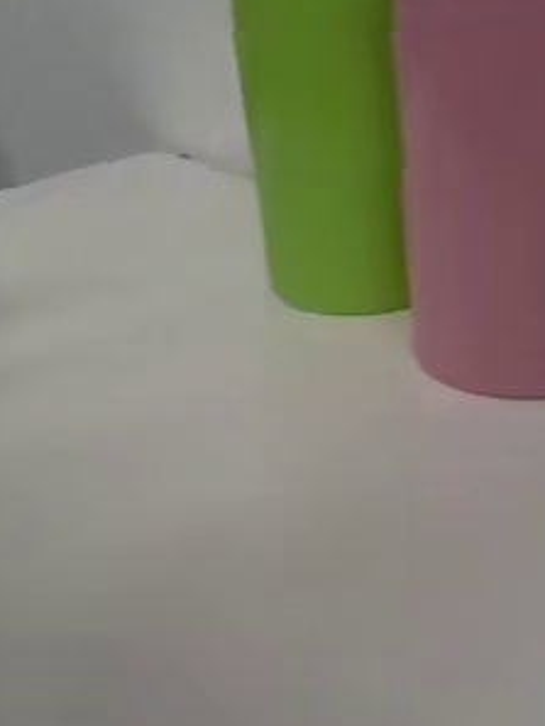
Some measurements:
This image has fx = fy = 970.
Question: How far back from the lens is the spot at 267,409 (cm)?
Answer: About 56.6 centimeters.

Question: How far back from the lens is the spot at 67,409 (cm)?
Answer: About 59.3 centimeters.

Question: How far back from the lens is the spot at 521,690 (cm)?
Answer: About 34.8 centimeters.

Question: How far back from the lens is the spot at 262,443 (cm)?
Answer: About 53.1 centimeters.

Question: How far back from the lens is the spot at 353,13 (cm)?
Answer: About 59.0 centimeters.

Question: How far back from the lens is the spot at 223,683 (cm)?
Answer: About 36.6 centimeters.

